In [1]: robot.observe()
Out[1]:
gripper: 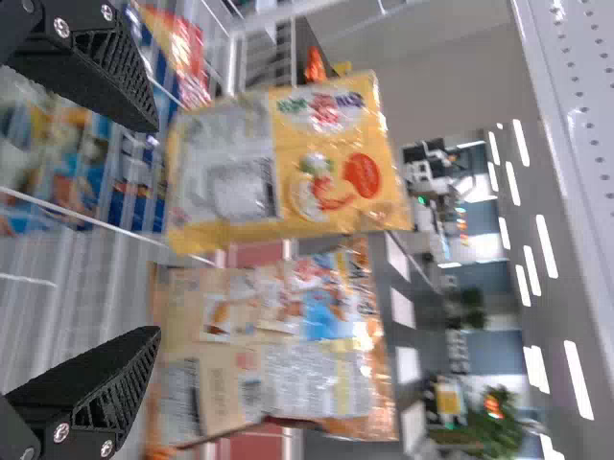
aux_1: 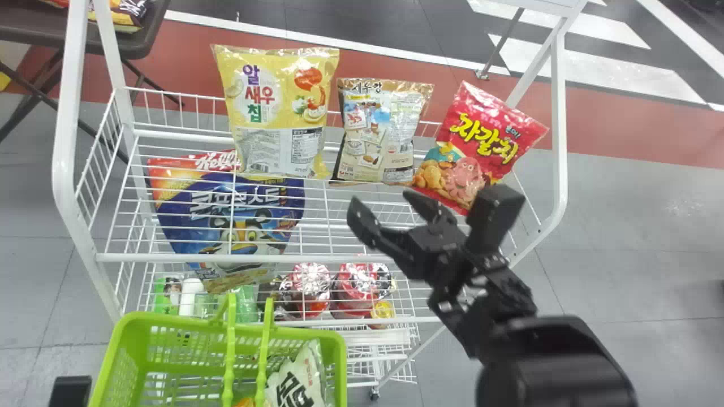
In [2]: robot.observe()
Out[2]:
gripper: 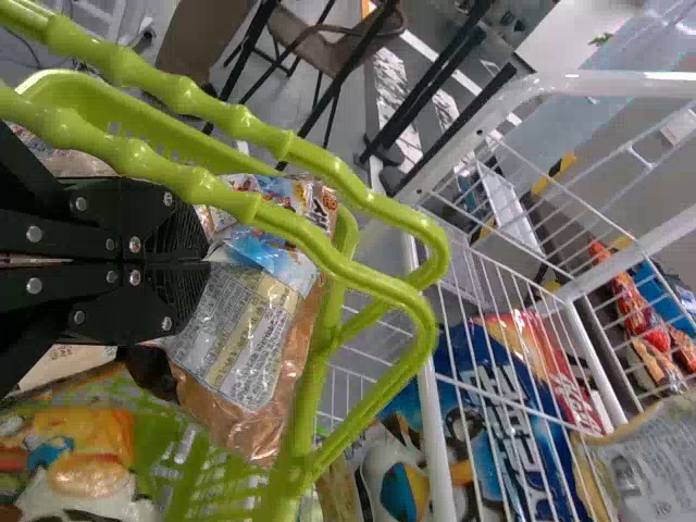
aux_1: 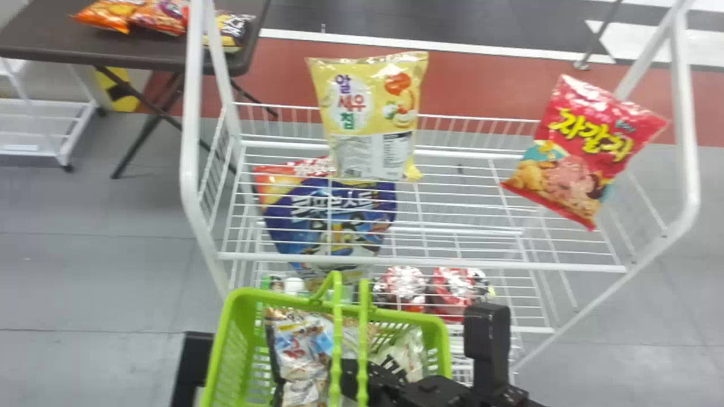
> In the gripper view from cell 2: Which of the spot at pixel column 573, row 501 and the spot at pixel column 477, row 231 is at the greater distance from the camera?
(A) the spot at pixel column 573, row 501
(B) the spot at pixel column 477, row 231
B
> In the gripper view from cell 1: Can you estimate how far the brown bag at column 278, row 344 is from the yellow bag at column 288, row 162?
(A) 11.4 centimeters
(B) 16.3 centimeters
B
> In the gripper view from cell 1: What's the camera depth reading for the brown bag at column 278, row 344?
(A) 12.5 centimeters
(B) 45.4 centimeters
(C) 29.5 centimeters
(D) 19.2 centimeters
C
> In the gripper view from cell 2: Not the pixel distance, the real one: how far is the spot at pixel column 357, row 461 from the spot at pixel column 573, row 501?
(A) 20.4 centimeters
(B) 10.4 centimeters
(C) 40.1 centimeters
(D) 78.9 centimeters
A
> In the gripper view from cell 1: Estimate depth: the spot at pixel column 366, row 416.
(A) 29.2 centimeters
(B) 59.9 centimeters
A
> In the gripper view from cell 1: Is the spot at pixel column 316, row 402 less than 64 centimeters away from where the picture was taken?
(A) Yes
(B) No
A
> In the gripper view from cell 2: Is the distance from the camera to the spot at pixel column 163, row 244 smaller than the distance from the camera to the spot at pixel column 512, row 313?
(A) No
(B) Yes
B
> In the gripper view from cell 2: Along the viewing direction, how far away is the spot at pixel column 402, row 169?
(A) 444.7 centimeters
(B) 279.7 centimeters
B
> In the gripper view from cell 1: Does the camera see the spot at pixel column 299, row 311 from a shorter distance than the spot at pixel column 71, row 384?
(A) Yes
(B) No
B
